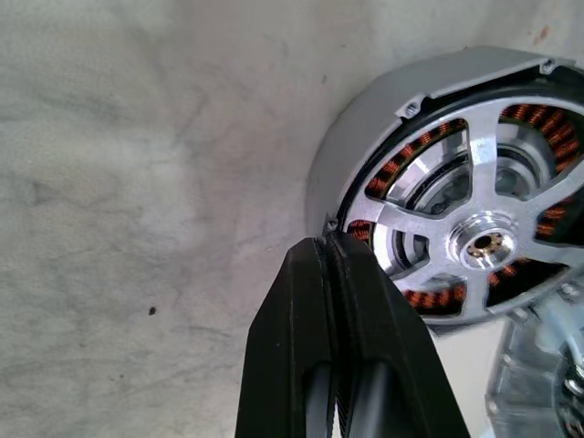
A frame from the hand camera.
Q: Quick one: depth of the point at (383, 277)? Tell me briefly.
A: Depth: 73 mm.
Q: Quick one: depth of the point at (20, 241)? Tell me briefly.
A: Depth: 89 mm.
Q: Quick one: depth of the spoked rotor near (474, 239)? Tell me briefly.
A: Depth: 109 mm.
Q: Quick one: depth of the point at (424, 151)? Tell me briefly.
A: Depth: 101 mm.
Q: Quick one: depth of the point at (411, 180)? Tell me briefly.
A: Depth: 106 mm.
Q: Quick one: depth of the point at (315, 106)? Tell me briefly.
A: Depth: 110 mm.
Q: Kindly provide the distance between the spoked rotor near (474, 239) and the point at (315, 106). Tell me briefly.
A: Looks like 64 mm.
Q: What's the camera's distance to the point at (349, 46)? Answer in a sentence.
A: It's roughly 106 mm from the lens.
